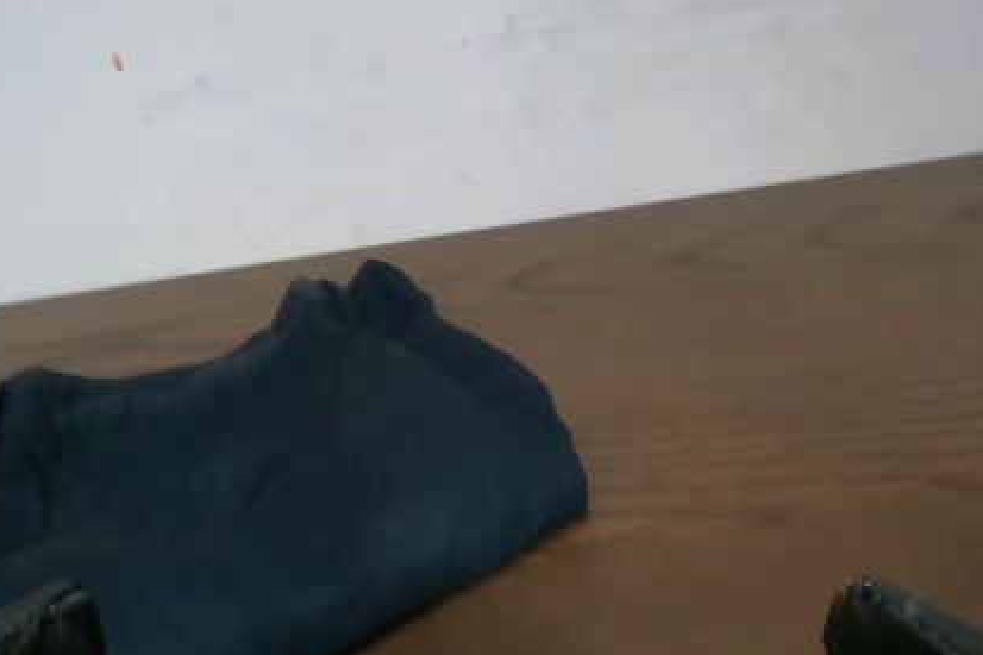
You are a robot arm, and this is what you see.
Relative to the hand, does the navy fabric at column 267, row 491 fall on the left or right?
left
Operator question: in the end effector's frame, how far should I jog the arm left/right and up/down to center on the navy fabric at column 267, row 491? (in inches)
left by 3.3, down by 4.8
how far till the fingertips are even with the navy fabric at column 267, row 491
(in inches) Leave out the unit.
7.5
